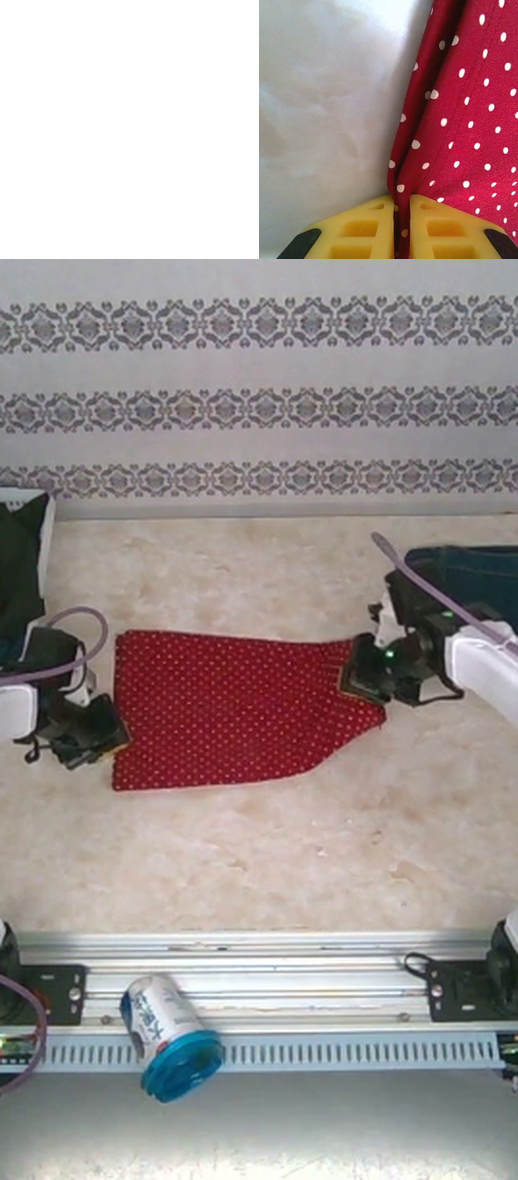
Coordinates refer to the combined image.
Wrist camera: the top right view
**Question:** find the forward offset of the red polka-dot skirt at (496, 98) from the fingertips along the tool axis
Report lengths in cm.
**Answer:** 1.4 cm

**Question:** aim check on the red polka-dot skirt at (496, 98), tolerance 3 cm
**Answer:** no

